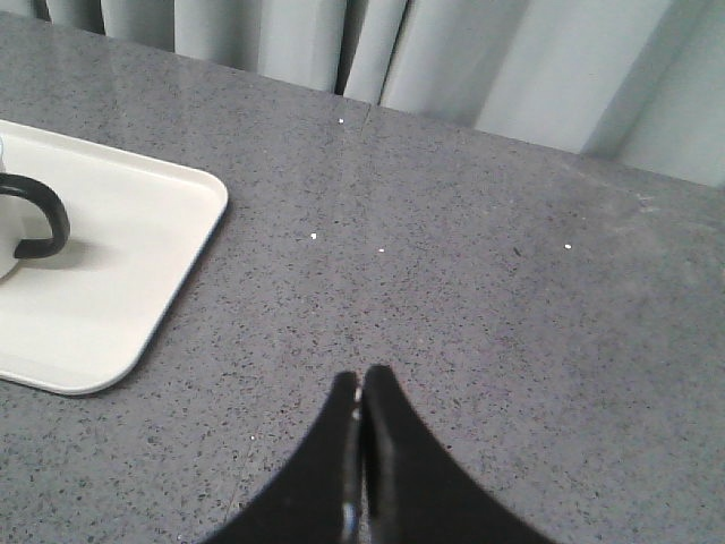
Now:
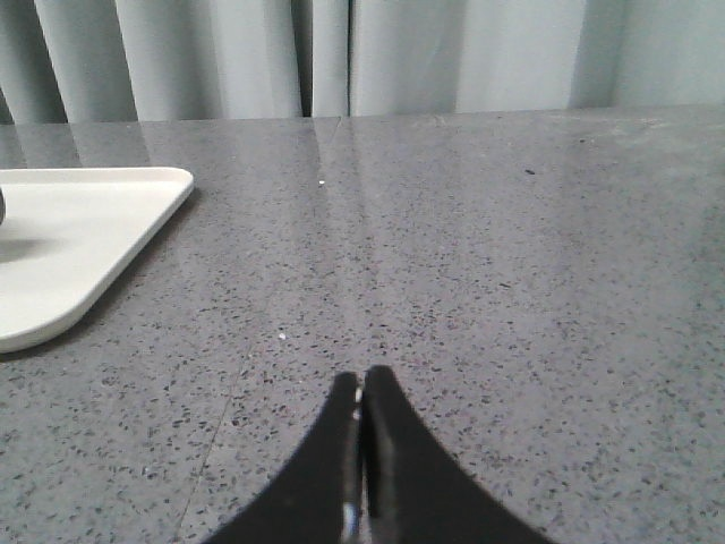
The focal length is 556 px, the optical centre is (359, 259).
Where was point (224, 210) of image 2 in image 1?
[250, 237]
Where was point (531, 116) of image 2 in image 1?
[544, 158]
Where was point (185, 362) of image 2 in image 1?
[209, 432]
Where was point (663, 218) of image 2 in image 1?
[599, 348]
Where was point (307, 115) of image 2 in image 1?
[340, 91]
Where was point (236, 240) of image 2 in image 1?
[257, 285]
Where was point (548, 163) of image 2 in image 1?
[536, 242]
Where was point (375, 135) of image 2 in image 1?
[397, 149]
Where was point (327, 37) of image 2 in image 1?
[378, 30]
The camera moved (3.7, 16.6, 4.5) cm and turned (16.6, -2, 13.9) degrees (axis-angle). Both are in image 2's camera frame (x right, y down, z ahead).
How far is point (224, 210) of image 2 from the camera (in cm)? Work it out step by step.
Match in image 1: (250, 237)
Lens distortion: small
Corrected for the turn = (250, 237) rotated by (-16.6, 2, -13.9) degrees = (284, 425)
Parallax in y = 425 − 210 = 215 px
Pixels from centre = 425 − 259 = 166 px
Depth = (focal length × move down − pixels from centre × move ahead) ÷ parallax = (556 × 16.6 − 166 × 4.5) ÷ 215 = (9229.6 − 747) ÷ 215 = 8482.6 ÷ 215 = 39.5 cm
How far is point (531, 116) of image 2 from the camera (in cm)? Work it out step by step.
Match in image 1: (544, 158)
Lens distortion: small
Corrected for the turn = (544, 158) rotated by (-16.6, 2, -13.9) degrees = (551, 275)
Parallax in y = 275 − 116 = 159 px
Pixels from centre = 275 − 259 = 16 px
Depth = (focal length × move down − pixels from centre × move ahead) ÷ parallax = (556 × 16.6 − 16 × 4.5) ÷ 159 = (9229.6 − 72) ÷ 159 = 9157.6 ÷ 159 = 57.6 cm
